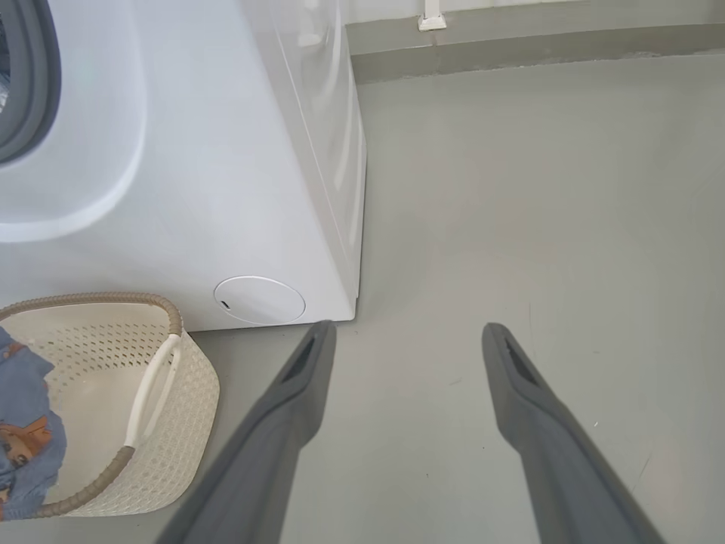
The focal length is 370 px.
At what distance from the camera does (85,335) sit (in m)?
0.475

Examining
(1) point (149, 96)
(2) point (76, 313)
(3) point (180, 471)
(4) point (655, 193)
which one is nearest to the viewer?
(1) point (149, 96)

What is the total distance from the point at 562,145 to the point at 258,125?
0.613 metres

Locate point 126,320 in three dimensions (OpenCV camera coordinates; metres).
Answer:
(-0.269, 0.056, 0.448)

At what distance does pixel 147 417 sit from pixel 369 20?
1.043 metres

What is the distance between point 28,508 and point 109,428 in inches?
7.75

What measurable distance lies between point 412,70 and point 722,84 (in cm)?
69.4

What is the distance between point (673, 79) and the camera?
2.468ft

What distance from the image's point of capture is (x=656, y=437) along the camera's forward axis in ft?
1.109

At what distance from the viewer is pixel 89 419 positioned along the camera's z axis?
49.2 cm

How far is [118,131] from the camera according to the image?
0.303 m

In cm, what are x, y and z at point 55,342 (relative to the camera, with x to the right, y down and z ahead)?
(-37.8, 8.8, 48.4)

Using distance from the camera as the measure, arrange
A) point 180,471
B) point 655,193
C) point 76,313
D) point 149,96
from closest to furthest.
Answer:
point 149,96, point 180,471, point 76,313, point 655,193

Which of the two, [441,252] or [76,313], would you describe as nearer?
[76,313]

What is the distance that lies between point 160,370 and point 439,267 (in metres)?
0.358

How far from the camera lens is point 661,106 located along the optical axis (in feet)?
2.274

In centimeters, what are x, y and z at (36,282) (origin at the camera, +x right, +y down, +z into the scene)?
(-36.4, 1.2, 44.0)

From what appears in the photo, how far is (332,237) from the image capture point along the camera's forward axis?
38.9cm

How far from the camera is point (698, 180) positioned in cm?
54.7

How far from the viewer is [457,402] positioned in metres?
0.403

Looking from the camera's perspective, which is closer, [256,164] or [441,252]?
[256,164]

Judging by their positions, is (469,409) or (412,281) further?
(412,281)

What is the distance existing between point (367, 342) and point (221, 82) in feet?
1.064
